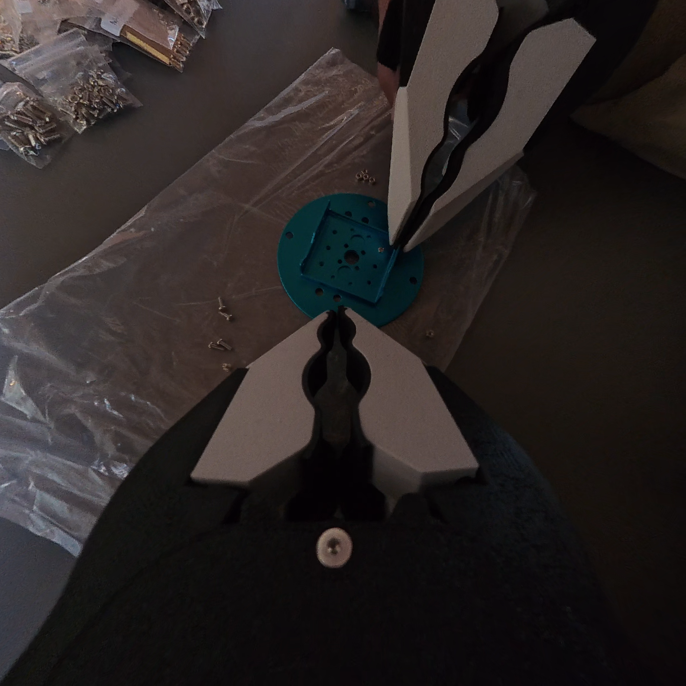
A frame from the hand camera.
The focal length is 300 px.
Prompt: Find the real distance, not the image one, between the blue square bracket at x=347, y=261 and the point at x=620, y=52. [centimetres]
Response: 13.2

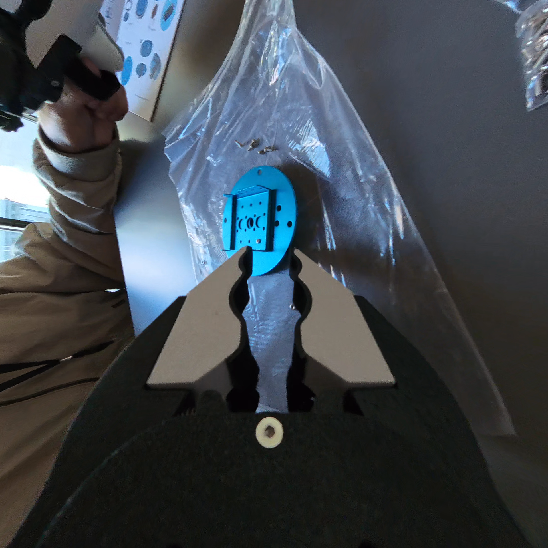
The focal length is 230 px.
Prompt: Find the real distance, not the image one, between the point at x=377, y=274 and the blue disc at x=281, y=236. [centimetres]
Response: 6.3

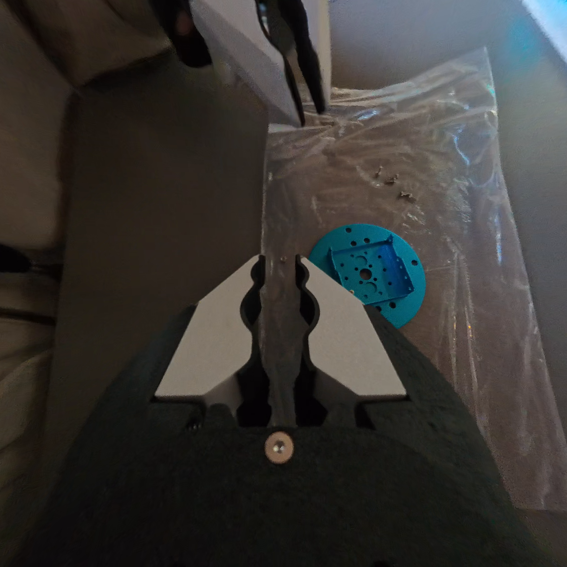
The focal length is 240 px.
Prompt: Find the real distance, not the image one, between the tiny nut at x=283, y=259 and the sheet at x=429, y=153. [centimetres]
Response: 14.5

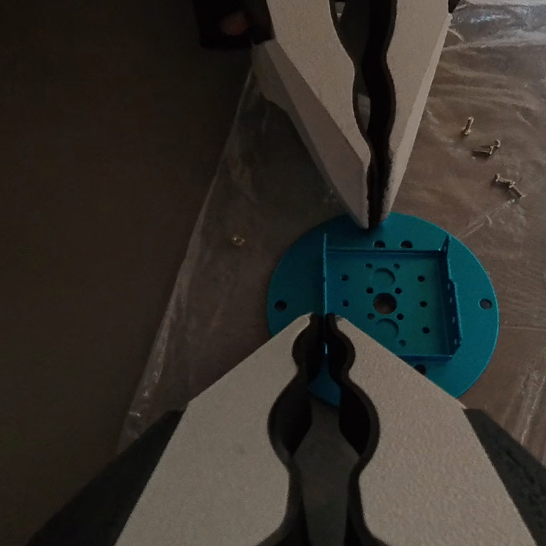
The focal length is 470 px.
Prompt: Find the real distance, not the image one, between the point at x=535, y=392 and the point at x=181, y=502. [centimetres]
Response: 12.8

